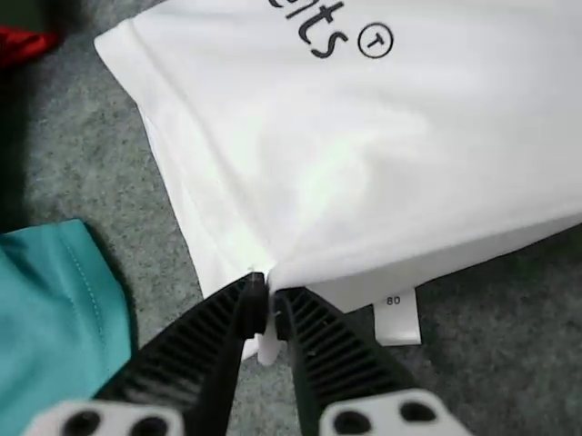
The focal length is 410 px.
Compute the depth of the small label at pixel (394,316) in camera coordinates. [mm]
Estimated at 138 mm.
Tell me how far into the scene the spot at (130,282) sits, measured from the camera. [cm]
It's about 16.9 cm away.
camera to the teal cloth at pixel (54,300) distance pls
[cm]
15.7 cm from the camera.
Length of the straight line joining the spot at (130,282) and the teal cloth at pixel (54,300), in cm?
About 2.7 cm.
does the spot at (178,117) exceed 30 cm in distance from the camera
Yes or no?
No.
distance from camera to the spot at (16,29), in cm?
18.0 cm.
